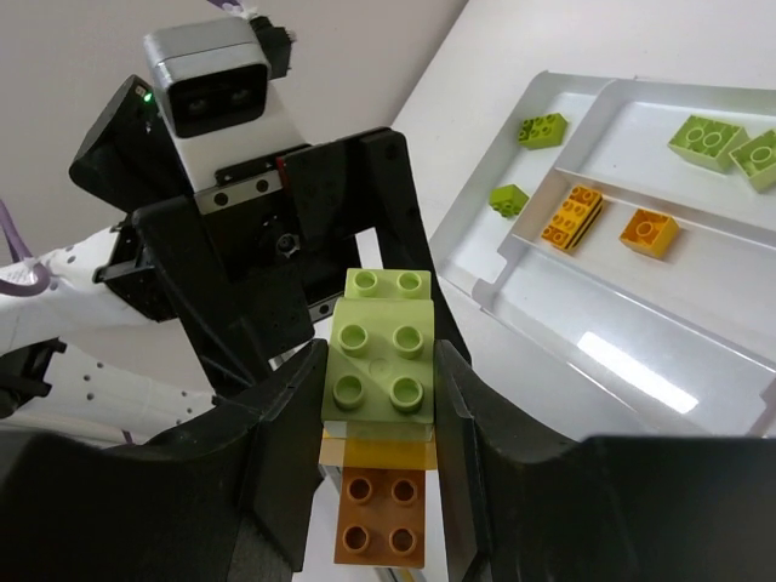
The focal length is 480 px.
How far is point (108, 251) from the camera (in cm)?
33.4
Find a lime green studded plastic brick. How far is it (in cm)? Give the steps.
Location: (705, 142)
Opposite edges: (694, 162), (721, 122)
Span in pixels = √((721 − 694)² + (162 − 122)²) = 48 px
Real span ≈ 3.7 cm
Depth = focal length × real span / span in pixels = 480 × 3.7 / 48 = 37.0 cm
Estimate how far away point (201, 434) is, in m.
0.07
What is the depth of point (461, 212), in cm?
58.2
